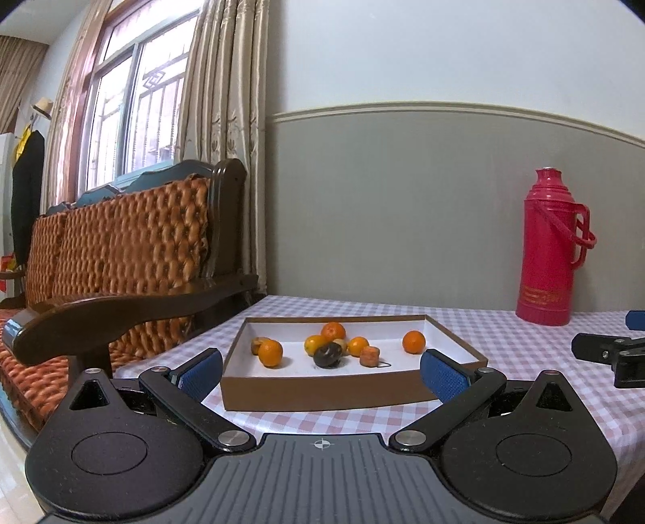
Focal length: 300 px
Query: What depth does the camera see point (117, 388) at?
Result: 0.078m, roughly.
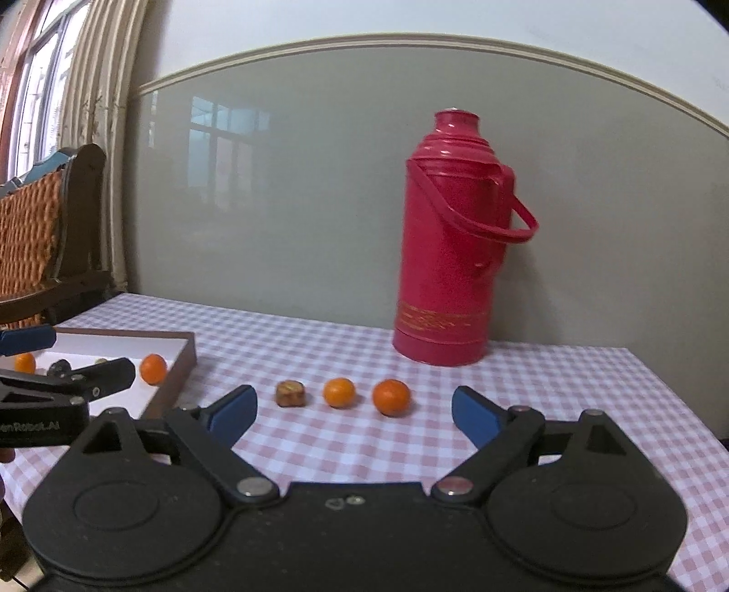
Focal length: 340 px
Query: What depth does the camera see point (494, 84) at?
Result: 0.467m, roughly.
